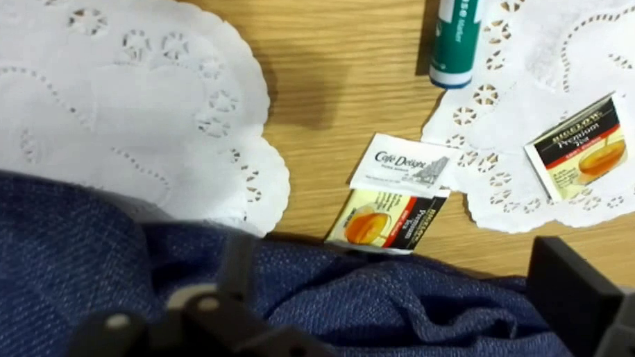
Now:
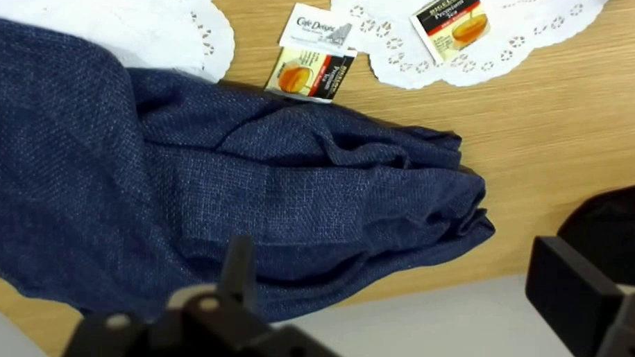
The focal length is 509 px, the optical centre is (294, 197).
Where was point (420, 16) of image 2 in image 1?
[539, 145]
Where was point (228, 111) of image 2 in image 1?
[279, 276]
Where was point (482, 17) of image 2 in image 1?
[620, 144]
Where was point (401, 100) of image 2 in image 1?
[500, 246]
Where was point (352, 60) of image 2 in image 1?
[443, 202]
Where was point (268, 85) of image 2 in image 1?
[331, 236]
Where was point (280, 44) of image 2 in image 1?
[350, 185]
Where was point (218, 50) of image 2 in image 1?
[267, 195]
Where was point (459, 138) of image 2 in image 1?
hidden
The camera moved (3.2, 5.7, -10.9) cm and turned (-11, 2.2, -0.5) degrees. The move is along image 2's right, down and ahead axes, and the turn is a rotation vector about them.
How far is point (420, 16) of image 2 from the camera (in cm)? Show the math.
Same point in image 1: (539, 145)
Lens distortion: small
Without the rotation = (539, 145) rotated by (11, -2.2, 0.5) degrees = (525, 47)
Disparity in x = 525 - 420 = 105 px
Pixels from centre = 525 - 294 = 231 px
Depth = (focal length * move right - pixels from centre * move ahead) / disparity = (509 * 3.2 - 231 * (-10.9)) / 105 = (1628.8 - (-2517.9)) / 105 = 4146.7 / 105 = 39.5 cm
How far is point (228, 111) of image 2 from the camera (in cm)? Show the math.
Same point in image 1: (279, 276)
Lens distortion: small
Without the rotation = (279, 276) rotated by (11, -2.2, 0.5) degrees = (259, 177)
Disparity in y = 177 - 111 = 66 px
Pixels from centre = 177 - 197 = -20 px
Depth = (focal length * move down - pixels from centre * move ahead) / disparity = (509 * 5.7 - (-20) * (-10.9)) / 66 = (2901.3 - 218) / 66 = 2683.3 / 66 = 40.7 cm
